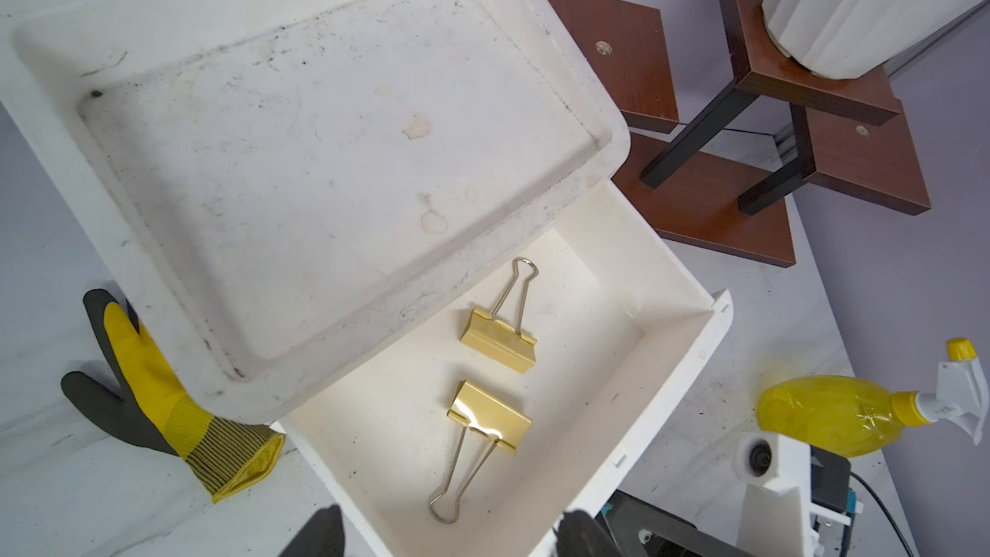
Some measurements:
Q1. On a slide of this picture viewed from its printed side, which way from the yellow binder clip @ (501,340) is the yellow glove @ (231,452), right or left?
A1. Left.

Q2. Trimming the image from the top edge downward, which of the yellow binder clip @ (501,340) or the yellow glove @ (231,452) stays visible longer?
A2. The yellow glove.

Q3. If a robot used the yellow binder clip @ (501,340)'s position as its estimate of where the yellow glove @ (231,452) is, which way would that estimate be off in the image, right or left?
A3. Right.

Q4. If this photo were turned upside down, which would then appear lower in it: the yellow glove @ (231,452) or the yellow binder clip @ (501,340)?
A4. The yellow binder clip.

